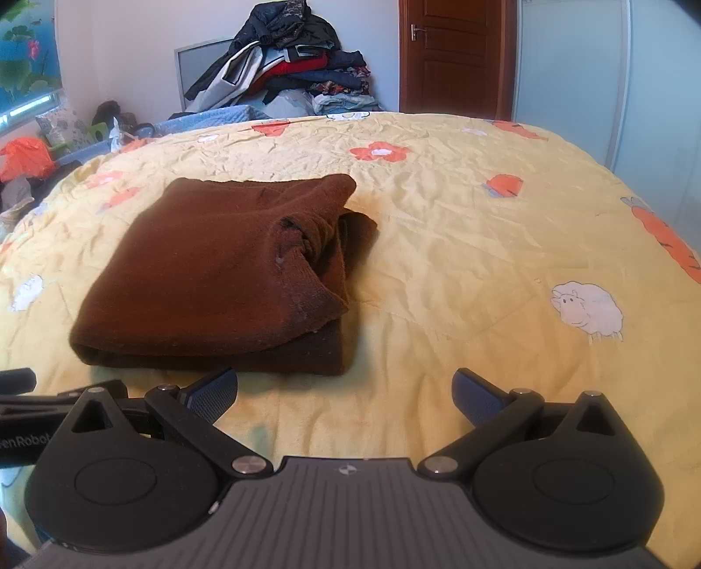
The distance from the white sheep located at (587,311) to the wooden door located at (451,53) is 2570 millimeters.
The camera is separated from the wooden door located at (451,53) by 1886 millimeters.
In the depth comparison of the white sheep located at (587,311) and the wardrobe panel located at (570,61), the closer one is the white sheep.
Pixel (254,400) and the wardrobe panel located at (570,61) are 1326 millimeters apart.
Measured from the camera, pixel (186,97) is 1901 millimeters away.
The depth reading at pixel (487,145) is 512 millimeters.
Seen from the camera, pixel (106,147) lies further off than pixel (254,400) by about 661 millimeters.
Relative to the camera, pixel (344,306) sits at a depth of 158 millimeters.
